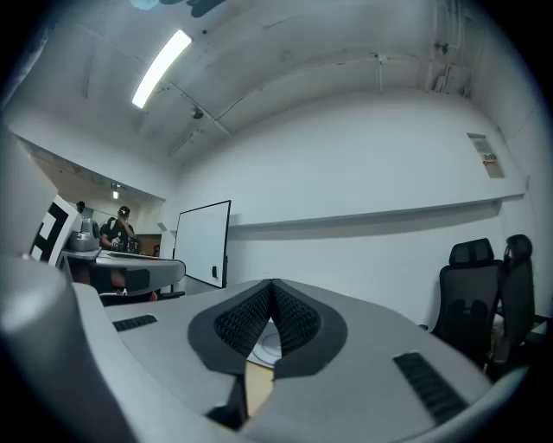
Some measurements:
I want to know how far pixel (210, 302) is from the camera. 0.07 metres
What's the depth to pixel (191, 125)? 1.80 metres
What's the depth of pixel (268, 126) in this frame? 1.61 metres
